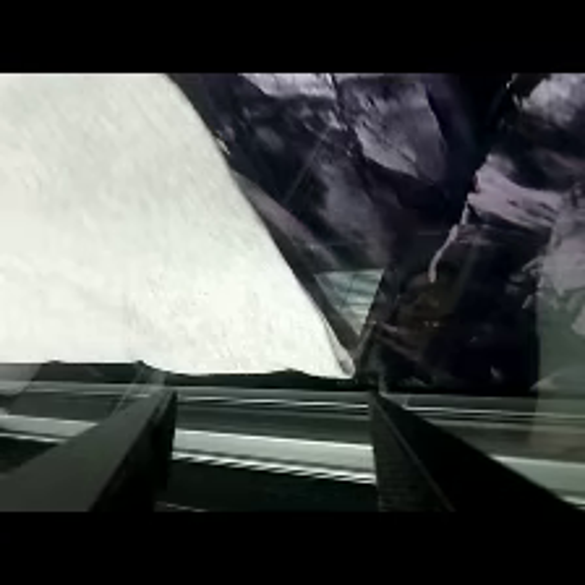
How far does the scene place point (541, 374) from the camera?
262mm

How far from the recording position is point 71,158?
0.890ft

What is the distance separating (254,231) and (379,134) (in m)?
0.076

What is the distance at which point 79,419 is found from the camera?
0.485 metres

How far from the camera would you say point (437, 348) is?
10.79 inches

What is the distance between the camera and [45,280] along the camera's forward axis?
0.351 m

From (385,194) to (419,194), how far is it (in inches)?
0.49

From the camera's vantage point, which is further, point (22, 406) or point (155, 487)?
point (22, 406)

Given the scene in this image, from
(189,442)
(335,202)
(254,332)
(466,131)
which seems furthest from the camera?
(189,442)

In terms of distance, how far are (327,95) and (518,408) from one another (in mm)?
175

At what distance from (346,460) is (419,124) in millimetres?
234

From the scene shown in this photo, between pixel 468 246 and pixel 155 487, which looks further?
pixel 468 246

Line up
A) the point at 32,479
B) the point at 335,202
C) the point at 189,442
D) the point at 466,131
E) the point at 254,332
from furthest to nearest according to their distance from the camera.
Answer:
1. the point at 189,442
2. the point at 254,332
3. the point at 335,202
4. the point at 466,131
5. the point at 32,479

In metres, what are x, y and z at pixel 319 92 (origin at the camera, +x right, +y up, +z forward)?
(0.022, 0.079, 0.203)

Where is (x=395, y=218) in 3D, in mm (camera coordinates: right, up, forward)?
(54, 41, 229)

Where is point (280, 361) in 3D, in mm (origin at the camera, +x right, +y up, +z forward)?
(14, -20, 328)

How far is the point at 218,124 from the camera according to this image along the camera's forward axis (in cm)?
22.8

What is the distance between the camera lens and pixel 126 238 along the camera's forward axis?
29.9 cm

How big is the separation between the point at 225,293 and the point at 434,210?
119 millimetres

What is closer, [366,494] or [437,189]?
[437,189]

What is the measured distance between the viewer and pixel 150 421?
0.140m

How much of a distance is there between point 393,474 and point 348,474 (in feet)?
0.840

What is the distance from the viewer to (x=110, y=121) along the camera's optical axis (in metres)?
0.247
